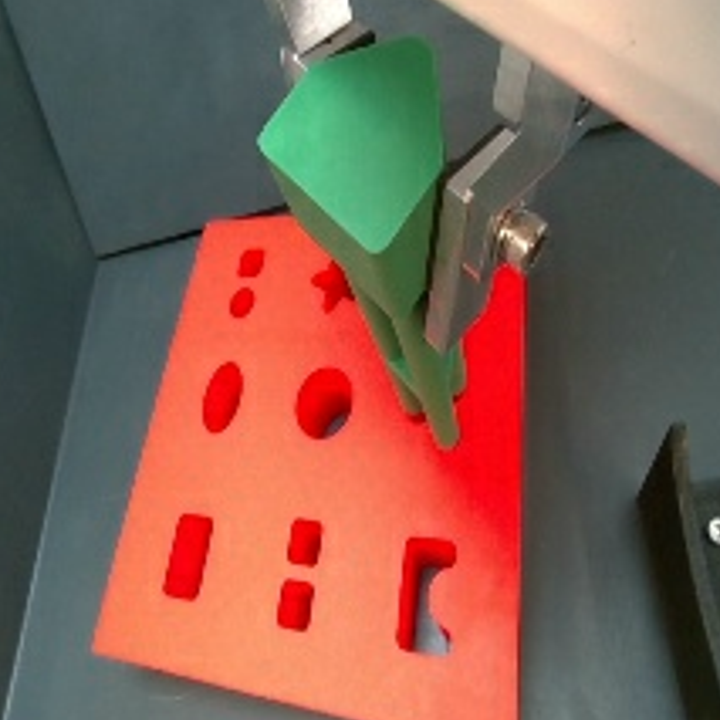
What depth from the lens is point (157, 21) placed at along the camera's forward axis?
1.378ft

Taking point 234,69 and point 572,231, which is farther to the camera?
point 234,69

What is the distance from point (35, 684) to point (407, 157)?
38.2 centimetres

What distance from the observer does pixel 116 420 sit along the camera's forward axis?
1.356 ft

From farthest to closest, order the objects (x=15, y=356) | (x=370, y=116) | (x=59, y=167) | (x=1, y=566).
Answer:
(x=59, y=167) → (x=15, y=356) → (x=1, y=566) → (x=370, y=116)

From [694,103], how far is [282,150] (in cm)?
8.4

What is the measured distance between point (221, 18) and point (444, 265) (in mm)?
369

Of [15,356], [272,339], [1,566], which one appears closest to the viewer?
[272,339]

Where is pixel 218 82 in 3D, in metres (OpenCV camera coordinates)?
(-0.115, -0.168, 0.425)

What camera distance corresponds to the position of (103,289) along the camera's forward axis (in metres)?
0.472

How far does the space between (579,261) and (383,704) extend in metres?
0.249

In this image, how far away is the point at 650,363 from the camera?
324 mm

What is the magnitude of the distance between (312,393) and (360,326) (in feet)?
0.142

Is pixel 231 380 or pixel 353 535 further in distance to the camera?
pixel 231 380

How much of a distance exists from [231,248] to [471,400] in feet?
0.633

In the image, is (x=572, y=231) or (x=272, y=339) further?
(x=572, y=231)

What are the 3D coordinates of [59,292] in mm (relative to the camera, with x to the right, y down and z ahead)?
(-255, -43, 443)

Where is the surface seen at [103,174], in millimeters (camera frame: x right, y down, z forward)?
(-226, -123, 461)

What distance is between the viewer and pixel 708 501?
282 millimetres

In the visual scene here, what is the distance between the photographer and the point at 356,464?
0.965ft

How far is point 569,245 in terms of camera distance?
36.8 centimetres

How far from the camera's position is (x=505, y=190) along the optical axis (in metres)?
0.110

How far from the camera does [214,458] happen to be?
0.319 meters
